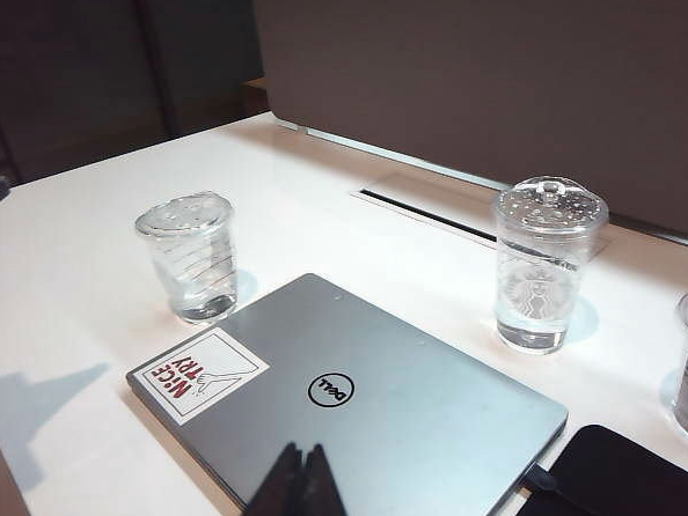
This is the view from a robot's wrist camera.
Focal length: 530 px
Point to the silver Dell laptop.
(363, 403)

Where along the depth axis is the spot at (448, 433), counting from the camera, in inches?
16.0 inches

